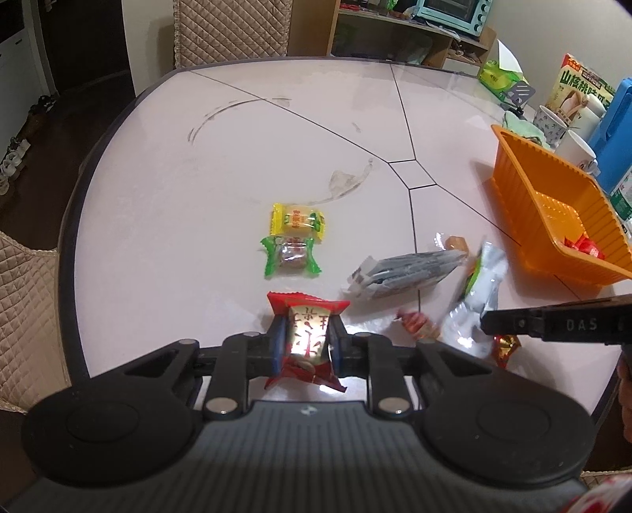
Where along the depth axis is pixel (490,424), counting from the camera? Measure in millimeters.
Answer: 46 mm
Which would the camera see as farther away: the green-ended candy at (291,257) or pixel (233,398)?
Answer: the green-ended candy at (291,257)
Let me know the depth of pixel (79,112). Measure in millimeters.
Answer: 1529 mm
